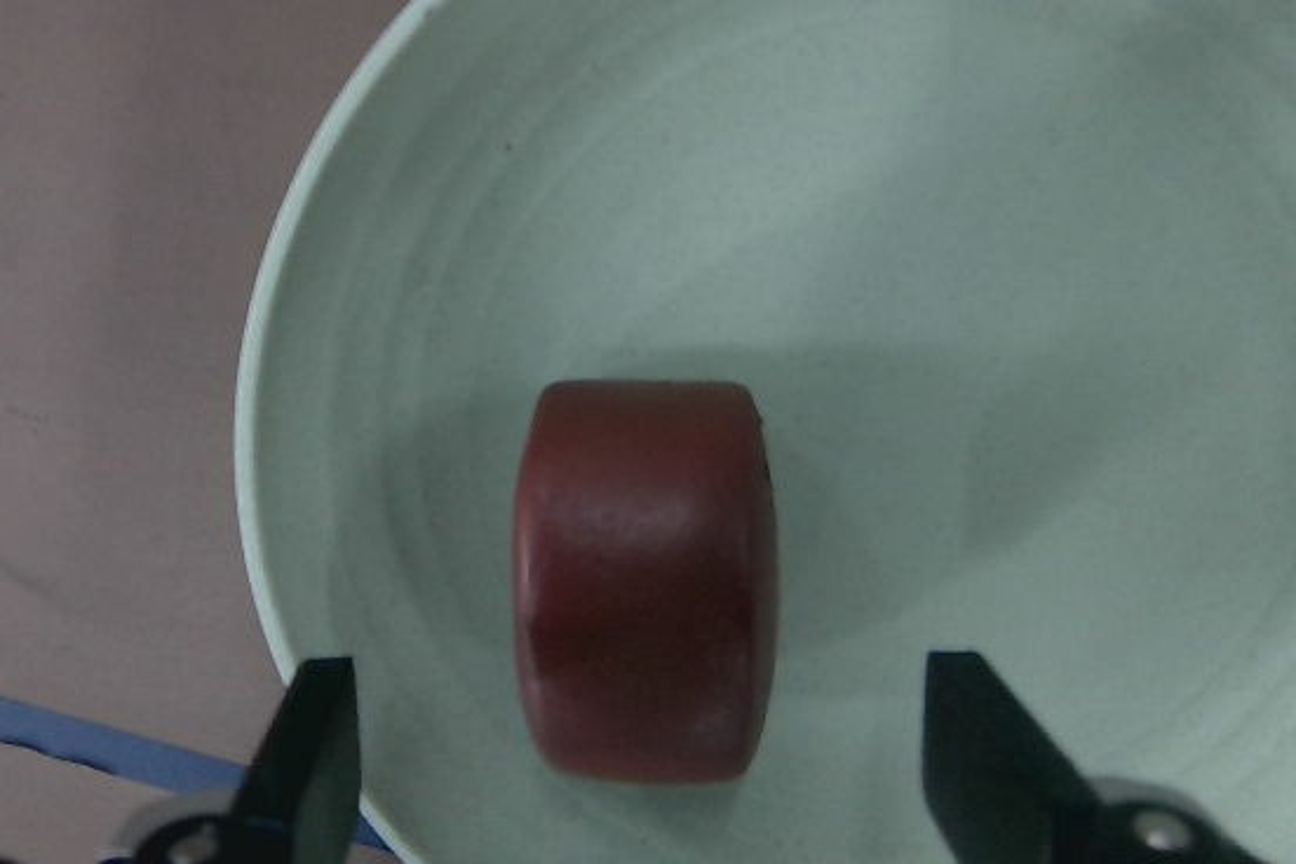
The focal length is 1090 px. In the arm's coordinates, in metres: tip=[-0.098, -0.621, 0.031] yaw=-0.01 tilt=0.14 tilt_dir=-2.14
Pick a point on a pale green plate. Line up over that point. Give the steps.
Pale green plate: pixel (865, 99)
Spot straight below the gripper: (635, 694)
Error right in the image ~ 0.034 m
Error up in the image ~ 0.085 m
Image right, in the arm's axes = (cos(yaw), sin(yaw)) = (cos(-0.01), sin(-0.01)) = (1.000, -0.010)
Image up, in the arm's axes = (-sin(yaw), cos(yaw)) = (0.010, 1.000)
Move = error right * image right + error up * image up = 0.034 * (1.000, -0.010) + 0.085 * (0.010, 1.000) = (0.035, 0.085) m
New position = tip + move = (-0.098, -0.621) + (0.035, 0.085) = (-0.063, -0.536) m
Distance to move = sqrt(0.035**2 + 0.085**2) = 0.092 m
Lined up before moving (within 0.02 m)? 0.092 >= 0.02, so no
